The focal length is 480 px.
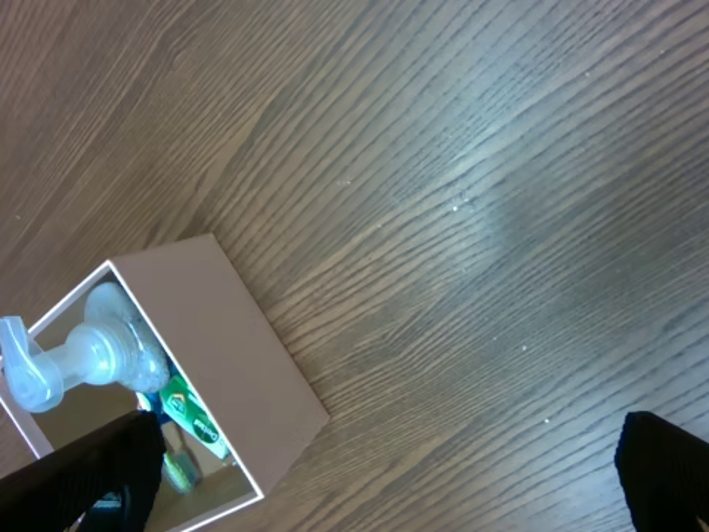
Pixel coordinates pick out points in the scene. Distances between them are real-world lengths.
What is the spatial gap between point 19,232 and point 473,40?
48.1cm

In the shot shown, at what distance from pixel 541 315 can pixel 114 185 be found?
0.383 m

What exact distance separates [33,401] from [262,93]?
251 millimetres

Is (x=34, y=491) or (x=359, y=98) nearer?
(x=34, y=491)

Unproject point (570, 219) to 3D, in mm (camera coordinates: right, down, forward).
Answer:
(141, -30, 303)

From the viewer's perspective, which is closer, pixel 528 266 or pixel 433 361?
pixel 528 266

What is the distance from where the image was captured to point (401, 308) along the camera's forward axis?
363 mm

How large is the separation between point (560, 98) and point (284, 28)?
201 millimetres

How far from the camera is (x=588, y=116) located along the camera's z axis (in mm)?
286

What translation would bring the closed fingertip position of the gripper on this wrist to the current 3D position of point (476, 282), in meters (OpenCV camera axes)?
(0.081, -0.022, 0.241)

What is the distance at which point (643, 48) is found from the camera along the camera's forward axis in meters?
0.267

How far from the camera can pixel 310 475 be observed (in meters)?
0.433

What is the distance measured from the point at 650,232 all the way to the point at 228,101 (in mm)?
318

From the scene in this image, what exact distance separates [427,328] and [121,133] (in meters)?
0.314

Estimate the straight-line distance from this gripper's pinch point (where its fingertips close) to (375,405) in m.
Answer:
0.306

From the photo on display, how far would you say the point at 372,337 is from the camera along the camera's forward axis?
378 mm

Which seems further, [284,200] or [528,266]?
[284,200]

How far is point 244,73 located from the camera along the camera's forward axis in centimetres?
37.0

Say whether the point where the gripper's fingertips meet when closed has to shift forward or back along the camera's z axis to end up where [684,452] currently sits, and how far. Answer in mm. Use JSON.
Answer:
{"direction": "back", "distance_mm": 25}

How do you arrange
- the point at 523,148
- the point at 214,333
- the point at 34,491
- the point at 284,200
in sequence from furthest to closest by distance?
the point at 284,200
the point at 214,333
the point at 523,148
the point at 34,491

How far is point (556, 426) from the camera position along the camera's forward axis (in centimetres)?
33.6

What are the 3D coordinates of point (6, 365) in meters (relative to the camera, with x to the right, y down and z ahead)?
(-0.192, 0.055, 0.275)

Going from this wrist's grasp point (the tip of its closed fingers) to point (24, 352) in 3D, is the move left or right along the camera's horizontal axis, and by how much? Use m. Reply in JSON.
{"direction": "left", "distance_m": 0.186}

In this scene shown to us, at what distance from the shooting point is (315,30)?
341mm

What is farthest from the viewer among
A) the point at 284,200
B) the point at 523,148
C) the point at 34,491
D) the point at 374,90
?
the point at 284,200

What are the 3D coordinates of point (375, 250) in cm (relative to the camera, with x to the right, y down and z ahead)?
(1.7, -1.2, 36.1)

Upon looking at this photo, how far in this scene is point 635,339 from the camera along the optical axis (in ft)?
0.994
